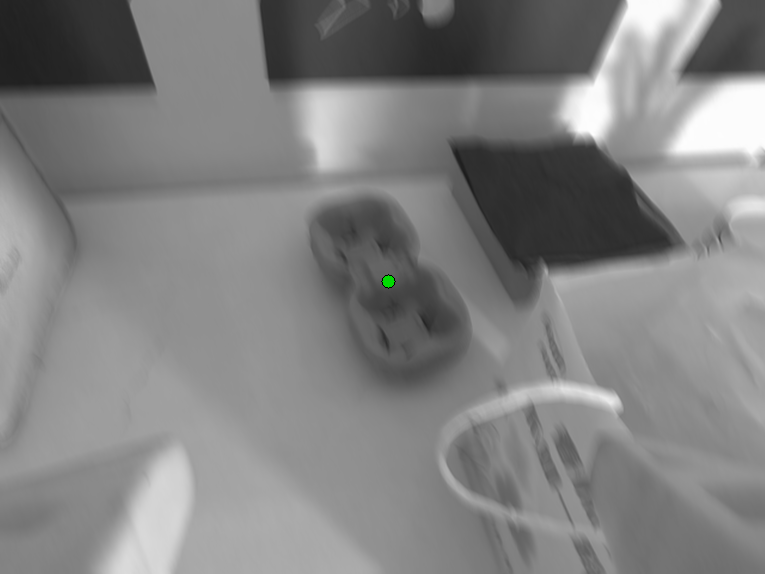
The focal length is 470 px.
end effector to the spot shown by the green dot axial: 13.7 inches.
